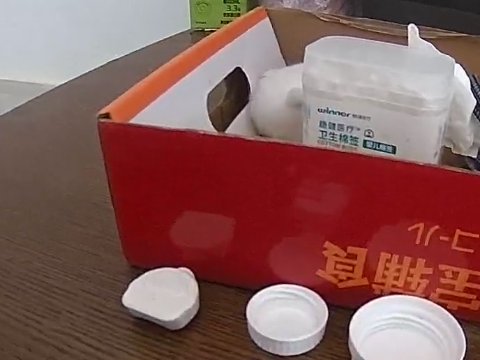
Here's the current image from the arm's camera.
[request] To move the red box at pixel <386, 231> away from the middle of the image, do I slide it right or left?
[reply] right
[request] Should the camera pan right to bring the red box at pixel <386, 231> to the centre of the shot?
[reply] yes
